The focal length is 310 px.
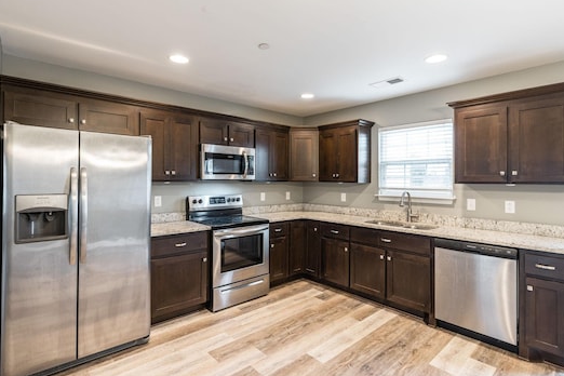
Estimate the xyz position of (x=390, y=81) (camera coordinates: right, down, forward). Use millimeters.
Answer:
(1249, -1223, 3494)

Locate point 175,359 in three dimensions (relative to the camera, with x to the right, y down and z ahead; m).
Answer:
(-0.87, 1.41, 2.56)

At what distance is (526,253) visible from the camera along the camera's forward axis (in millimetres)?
2525

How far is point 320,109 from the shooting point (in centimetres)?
499

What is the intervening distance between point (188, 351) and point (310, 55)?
9.32ft

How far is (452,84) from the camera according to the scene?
141 inches

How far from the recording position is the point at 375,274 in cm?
361

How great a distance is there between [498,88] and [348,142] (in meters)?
1.83

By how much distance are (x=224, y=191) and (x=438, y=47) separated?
10.1 feet

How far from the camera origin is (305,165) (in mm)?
4816

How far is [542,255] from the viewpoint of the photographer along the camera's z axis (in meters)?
2.45

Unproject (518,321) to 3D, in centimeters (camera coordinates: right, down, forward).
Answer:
(199, 112, 258)

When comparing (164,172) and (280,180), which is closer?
(164,172)

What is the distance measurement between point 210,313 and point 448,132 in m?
3.48

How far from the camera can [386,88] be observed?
3.75m

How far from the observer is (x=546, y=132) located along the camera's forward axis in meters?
2.69

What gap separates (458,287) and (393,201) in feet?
4.88

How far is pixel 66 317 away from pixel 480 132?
13.2ft

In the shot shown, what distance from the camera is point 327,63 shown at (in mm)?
2995

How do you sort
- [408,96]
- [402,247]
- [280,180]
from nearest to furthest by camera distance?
[402,247], [408,96], [280,180]

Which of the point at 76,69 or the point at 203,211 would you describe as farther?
the point at 203,211

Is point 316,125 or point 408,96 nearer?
point 408,96

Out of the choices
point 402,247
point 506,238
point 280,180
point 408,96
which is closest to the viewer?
point 506,238
